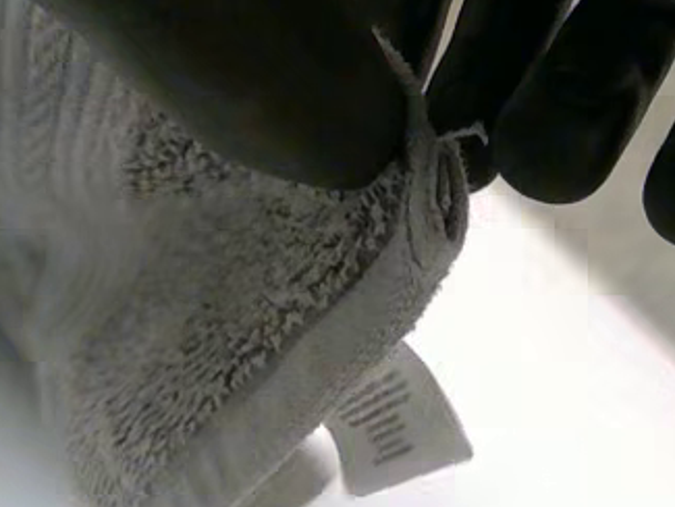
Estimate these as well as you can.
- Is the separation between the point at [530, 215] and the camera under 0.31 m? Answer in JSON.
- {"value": false}
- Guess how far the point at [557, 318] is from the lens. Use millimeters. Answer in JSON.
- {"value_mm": 659}
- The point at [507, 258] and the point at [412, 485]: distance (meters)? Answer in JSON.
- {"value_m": 0.290}
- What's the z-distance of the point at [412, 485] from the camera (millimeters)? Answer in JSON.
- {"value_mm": 449}
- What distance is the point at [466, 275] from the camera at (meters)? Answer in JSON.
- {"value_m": 0.635}
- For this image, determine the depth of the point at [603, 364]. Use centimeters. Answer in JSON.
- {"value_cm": 64.4}
